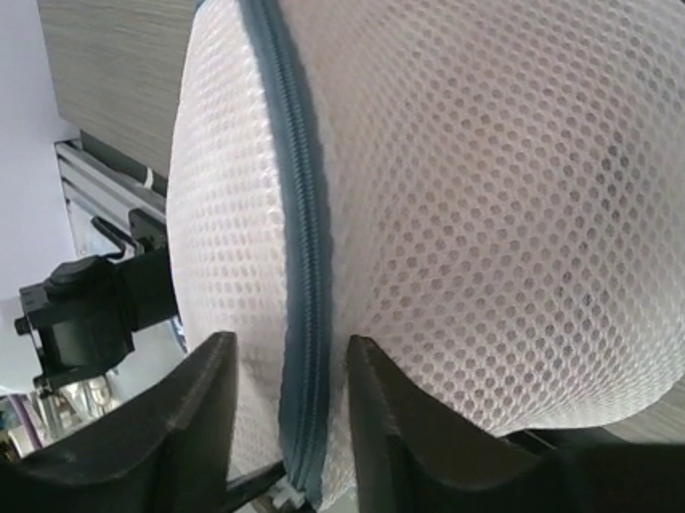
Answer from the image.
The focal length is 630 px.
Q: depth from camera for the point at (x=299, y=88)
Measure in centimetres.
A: The camera is 13.5 cm from the point at (x=299, y=88).
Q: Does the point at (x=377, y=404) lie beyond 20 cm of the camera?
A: No
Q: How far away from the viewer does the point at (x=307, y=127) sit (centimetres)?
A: That's 13.3 cm.
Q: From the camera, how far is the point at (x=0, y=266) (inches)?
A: Approximately 29.0 in.
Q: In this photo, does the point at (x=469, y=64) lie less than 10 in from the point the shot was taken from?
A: Yes
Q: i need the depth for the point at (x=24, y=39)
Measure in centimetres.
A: Maybe 65.9 cm.
